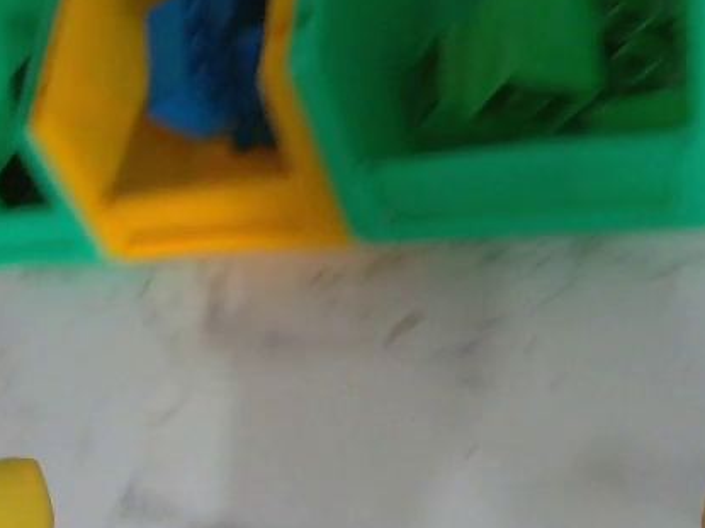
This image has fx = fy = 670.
For the fingertips to meet the green bricks at 544,39, what sideways, vertical and forward/back shift is required in cm? Looks like 4.9cm right, 4.3cm up and 13.9cm forward.
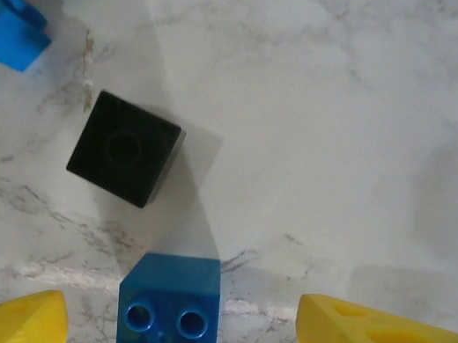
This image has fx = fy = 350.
For the fingertips to meet the blue brick at 167,324, what sideways, vertical and forward/back shift is required in cm? Looks like 0.4cm left, 1.2cm down and 0.7cm forward.
